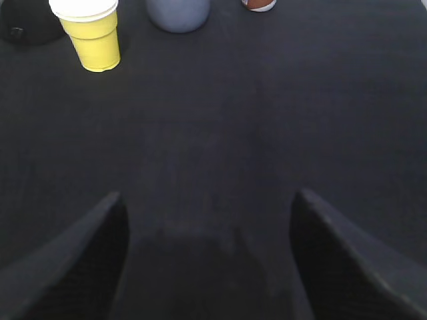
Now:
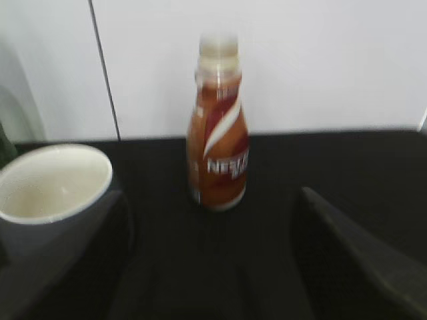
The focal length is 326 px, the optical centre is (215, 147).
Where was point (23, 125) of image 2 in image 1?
out of view
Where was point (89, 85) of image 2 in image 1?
out of view
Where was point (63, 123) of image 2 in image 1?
out of view
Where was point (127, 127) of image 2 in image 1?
out of view
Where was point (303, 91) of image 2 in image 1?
out of view
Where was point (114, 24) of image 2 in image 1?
out of view
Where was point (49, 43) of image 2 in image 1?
out of view
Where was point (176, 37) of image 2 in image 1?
out of view
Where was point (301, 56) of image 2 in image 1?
out of view
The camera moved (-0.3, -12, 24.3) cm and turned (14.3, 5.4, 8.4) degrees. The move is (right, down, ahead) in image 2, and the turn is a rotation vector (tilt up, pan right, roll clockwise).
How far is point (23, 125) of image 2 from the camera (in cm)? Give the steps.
Match in image 1: out of view, so can't triangulate
Depth ≈ 41.8 cm
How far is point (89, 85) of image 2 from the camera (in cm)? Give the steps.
Match in image 1: out of view, so can't triangulate
Depth ≈ 39.3 cm
